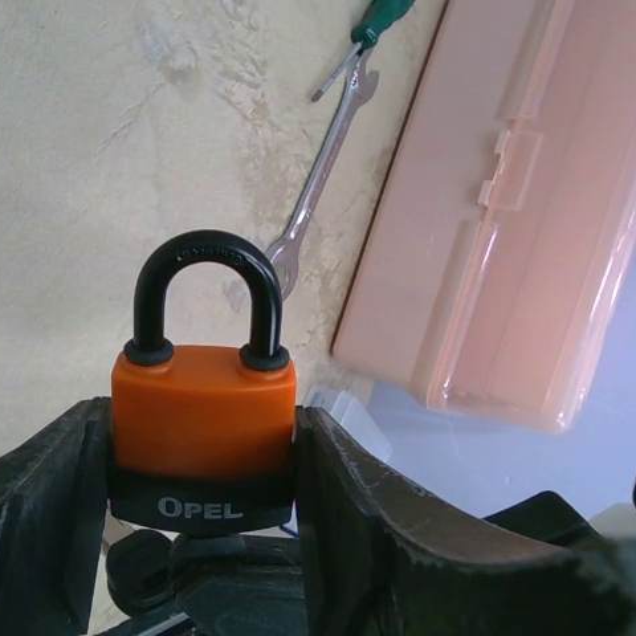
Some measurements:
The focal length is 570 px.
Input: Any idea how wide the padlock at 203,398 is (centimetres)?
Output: 4.0 centimetres or so.
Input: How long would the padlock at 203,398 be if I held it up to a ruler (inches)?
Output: close to 2.7 inches
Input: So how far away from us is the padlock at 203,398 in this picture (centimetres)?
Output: That's 12.3 centimetres.
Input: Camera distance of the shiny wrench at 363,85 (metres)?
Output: I'd estimate 0.465 metres.
